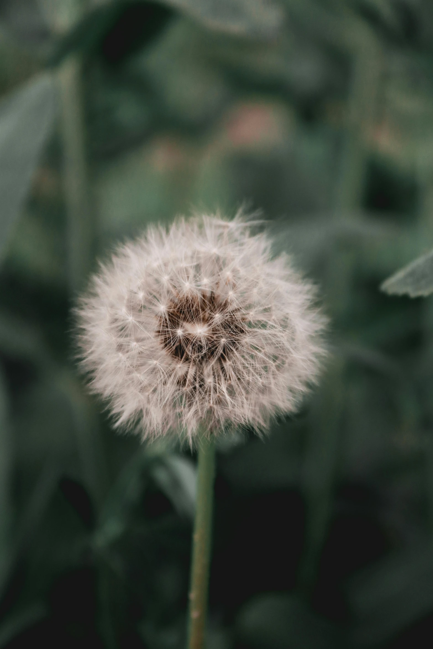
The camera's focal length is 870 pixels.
Estimate the fluffy seed ball seen at [200, 331]'s real width, not how big it looks in the image. -> 4.5 cm
If I'm looking through this camera, how far away is the brown center of seed head seen at [201, 329]? -> 15.8 cm
Give your best guess for how wide the brown center of seed head seen at [201, 329] is. -> 1.6 cm
